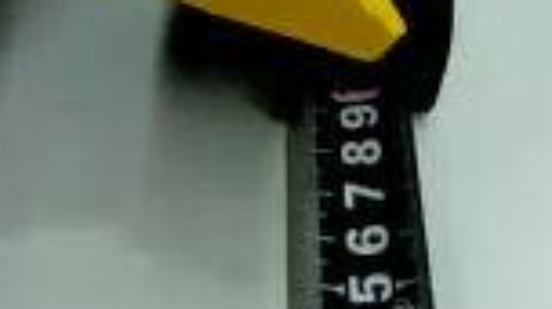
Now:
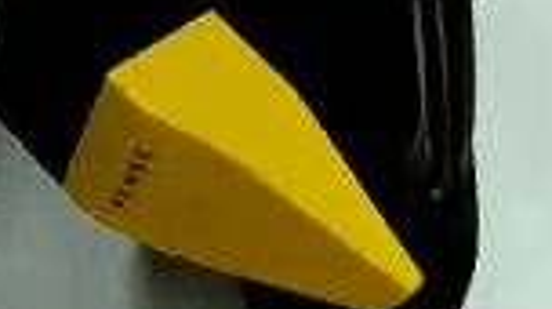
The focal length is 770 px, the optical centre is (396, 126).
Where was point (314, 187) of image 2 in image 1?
out of view
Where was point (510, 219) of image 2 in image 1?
[493, 34]
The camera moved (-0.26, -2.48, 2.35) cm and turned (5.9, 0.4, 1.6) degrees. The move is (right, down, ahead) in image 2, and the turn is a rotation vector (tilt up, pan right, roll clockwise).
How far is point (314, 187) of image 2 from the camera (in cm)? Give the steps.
Match in image 1: out of view, so can't triangulate
Depth ≈ 10.5 cm
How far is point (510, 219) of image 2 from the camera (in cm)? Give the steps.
Match in image 1: (493, 34)
Lens distortion: small
With the camera's turn undone = (493, 34) rotated by (-5.9, -0.4, -1.6) degrees = (485, 111)
Shift in y = 111 - 219 = -108 px
Pixels from centre = 111 - 126 = -15 px
Depth = (focal length * move down - pixels from centre * move ahead) / shift = (770 * (-2.48) - (-15) * 2.35) / (-108) = (-1909.6 - (-35.25)) / (-108) = -1874.35 / (-108) = 17.4 cm
